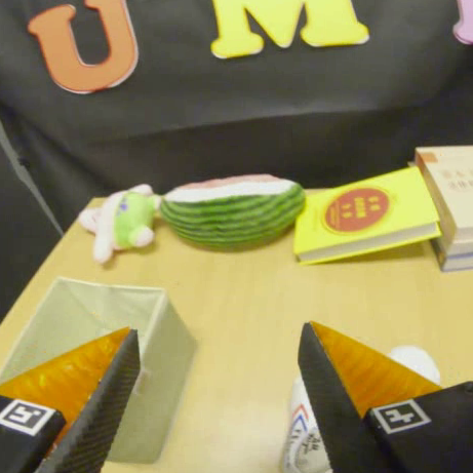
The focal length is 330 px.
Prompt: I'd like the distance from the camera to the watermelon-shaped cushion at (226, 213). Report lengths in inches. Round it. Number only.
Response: 24

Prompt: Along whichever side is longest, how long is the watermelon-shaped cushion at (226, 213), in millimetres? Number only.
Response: 274

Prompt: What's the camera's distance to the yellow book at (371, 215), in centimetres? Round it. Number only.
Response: 55

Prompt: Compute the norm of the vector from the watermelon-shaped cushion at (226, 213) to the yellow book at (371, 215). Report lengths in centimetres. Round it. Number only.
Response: 27

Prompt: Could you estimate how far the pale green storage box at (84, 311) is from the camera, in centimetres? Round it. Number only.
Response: 49

